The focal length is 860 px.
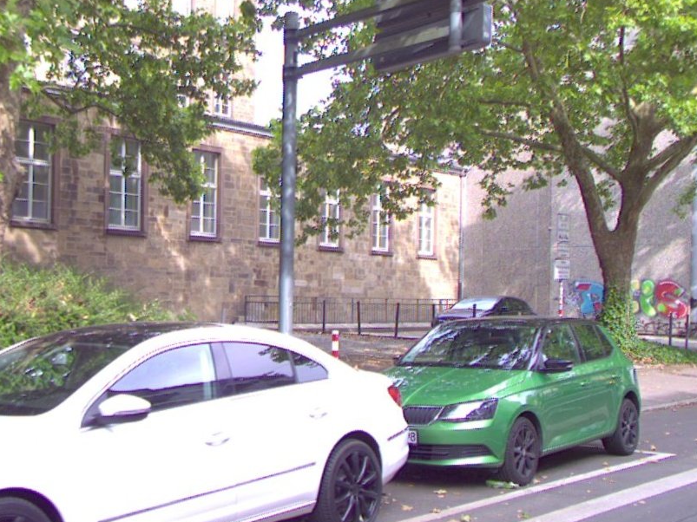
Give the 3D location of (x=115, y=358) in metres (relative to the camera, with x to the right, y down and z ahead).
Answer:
(-1.26, 0.51, 4.52)

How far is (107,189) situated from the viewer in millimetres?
27314

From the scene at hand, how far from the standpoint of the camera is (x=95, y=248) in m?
27.0

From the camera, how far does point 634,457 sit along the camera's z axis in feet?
30.7

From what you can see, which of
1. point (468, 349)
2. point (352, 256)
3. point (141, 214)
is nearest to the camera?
point (468, 349)

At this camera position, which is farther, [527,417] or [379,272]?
[379,272]

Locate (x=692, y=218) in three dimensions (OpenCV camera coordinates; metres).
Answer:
(13.44, -1.59, 38.51)

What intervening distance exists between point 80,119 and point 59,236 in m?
4.20

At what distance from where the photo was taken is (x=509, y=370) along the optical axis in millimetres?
8104

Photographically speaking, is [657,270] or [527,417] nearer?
[527,417]

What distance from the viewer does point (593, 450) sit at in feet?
32.5

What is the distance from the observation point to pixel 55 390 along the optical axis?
4.40 meters

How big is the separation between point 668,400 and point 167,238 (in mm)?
18105

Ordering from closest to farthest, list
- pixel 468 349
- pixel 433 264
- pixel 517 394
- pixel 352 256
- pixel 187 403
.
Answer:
1. pixel 187 403
2. pixel 517 394
3. pixel 468 349
4. pixel 352 256
5. pixel 433 264

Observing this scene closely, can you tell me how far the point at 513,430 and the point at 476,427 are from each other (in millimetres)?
333

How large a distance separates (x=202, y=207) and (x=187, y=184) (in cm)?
537

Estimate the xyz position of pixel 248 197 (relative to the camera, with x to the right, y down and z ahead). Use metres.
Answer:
(-3.80, -2.33, 32.62)

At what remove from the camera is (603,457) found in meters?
9.41

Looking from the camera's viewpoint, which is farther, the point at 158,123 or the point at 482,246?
the point at 482,246

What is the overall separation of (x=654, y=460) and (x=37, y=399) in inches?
266

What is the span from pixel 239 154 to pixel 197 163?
7192 millimetres

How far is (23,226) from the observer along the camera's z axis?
2489cm

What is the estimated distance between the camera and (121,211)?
27991 mm
